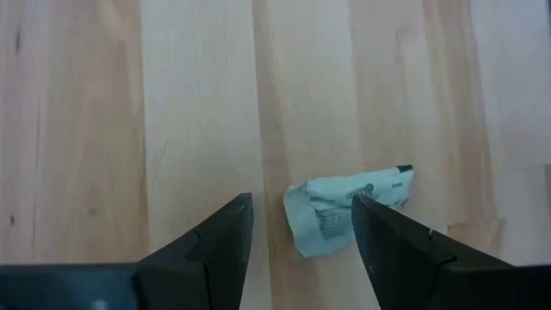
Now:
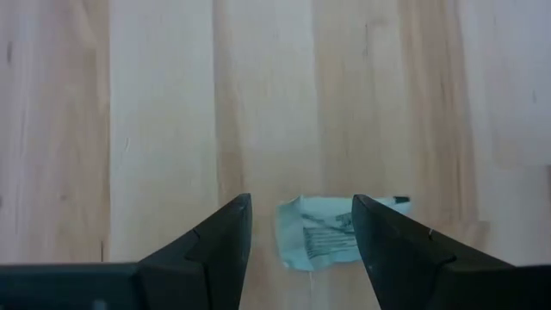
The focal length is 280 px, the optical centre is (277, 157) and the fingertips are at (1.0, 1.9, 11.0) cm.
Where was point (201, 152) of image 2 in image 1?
[245, 151]
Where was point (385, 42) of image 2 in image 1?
[413, 48]
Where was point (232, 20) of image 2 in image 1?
[273, 20]
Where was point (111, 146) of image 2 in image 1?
[147, 149]
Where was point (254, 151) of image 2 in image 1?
[296, 149]
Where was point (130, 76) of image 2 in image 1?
[166, 75]
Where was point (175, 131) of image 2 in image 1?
[216, 131]
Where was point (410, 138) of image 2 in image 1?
[437, 139]
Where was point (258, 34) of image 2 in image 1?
[300, 35]
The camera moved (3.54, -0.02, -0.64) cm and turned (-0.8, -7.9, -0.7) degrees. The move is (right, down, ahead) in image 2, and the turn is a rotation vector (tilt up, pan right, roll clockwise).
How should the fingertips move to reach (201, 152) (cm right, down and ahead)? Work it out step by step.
In image 1: (245, 151)
Lens distortion: small
Without the rotation = (245, 151) rotated by (0.8, 7.9, 0.7) degrees = (284, 147)
Disparity in x = 284 − 201 = 83 px
Pixels from centre = 284 − 277 = 7 px
Depth = (focal length × move right − pixels from centre × move ahead) ÷ disparity = (280 × 3.54 − 7 × (-0.64)) ÷ 83 = (991.2 − (-4.48)) ÷ 83 = 995.68 ÷ 83 = 12.0 cm
Right of the camera = (x − centre x) × depth ÷ focal length = (201 − 277) × 12.0 ÷ 280 = -3.3 cm
Down from the camera = (y − centre y) × depth ÷ focal length = (152 − 157) × 12.0 ÷ 280 = -0.2 cm
Offset = (right, down, depth) − fingertips = (-3.3, -0.2, 12.0) − (1.0, 1.9, 11.0) = (-4.3, -2.1, 1.0) cm
Would closing now pinch that exact spot? no
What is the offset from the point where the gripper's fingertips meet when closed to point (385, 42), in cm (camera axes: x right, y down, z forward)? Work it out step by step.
In image 1: (413, 48)
Lens distortion: small
Without the rotation = (413, 48) rotated by (0.8, 7.9, 0.7) degrees = (467, 36)
Disparity in x = 467 − 385 = 82 px
Pixels from centre = 467 − 277 = 190 px
Depth = (focal length × move right − pixels from centre × move ahead) ÷ disparity = (280 × 3.54 − 190 × (-0.64)) ÷ 82 = (991.2 − (-121.6)) ÷ 82 = 1112.8 ÷ 82 = 13.6 cm
Right of the camera = (x − centre x) × depth ÷ focal length = (385 − 277) × 13.6 ÷ 280 = 5.2 cm
Down from the camera = (y − centre y) × depth ÷ focal length = (42 − 157) × 13.6 ÷ 280 = -5.6 cm
Offset = (right, down, depth) − fingertips = (5.2, -5.6, 13.6) − (1.0, 1.9, 11.0) = (4.2, -7.5, 2.6) cm
Would closing now pinch that exact spot? no
